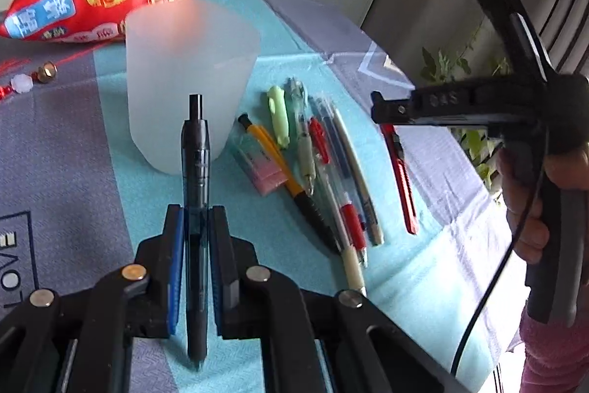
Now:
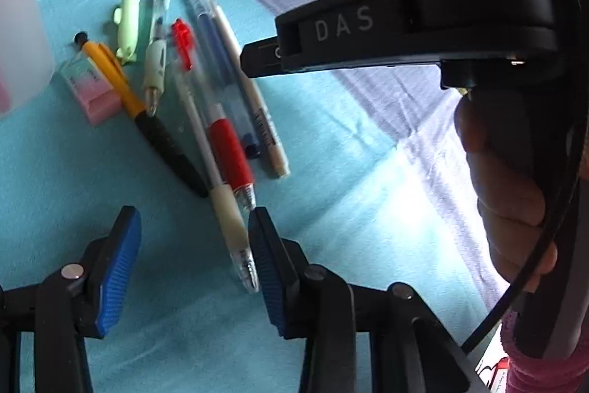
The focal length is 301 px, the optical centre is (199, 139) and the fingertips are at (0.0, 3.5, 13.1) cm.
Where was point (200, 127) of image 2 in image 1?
[336, 207]
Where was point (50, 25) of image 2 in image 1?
[217, 100]
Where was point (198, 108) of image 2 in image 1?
[334, 194]
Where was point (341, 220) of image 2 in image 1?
[407, 277]
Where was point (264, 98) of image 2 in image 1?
[370, 191]
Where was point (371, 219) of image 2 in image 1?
[423, 278]
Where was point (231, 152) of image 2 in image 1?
[355, 226]
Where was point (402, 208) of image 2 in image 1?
[442, 272]
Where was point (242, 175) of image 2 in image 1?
[361, 242]
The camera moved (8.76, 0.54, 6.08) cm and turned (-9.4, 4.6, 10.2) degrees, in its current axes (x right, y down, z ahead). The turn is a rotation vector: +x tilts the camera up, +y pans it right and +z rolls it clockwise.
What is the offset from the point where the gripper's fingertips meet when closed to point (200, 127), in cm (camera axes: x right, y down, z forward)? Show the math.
Match in image 1: (336, 207)
Lens distortion: too large to triangulate
Depth ≈ 15.0 cm
Right of the camera = (x - centre x) * depth / focal length = (200 - 199) * 15.0 / 301 = 0.0 cm
Down from the camera = (y - centre y) * depth / focal length = (127 - 139) * 15.0 / 301 = -0.6 cm
Offset = (right, down, depth) - fingertips = (0.0, -0.6, 15.0) - (0.0, 3.5, 13.1) = (0.0, -4.1, 1.9) cm
Would the fingertips close on that exact spot? no
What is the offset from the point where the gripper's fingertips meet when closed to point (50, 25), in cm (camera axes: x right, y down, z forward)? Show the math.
Match in image 1: (217, 100)
Lens distortion: too large to triangulate
Depth ≈ 18.9 cm
Right of the camera ≈ -10.9 cm
Down from the camera ≈ -8.3 cm
Offset = (right, down, depth) - fingertips = (-10.9, -8.3, 18.9) - (0.0, 3.5, 13.1) = (-10.9, -11.8, 5.8) cm
Would the fingertips close on that exact spot? no
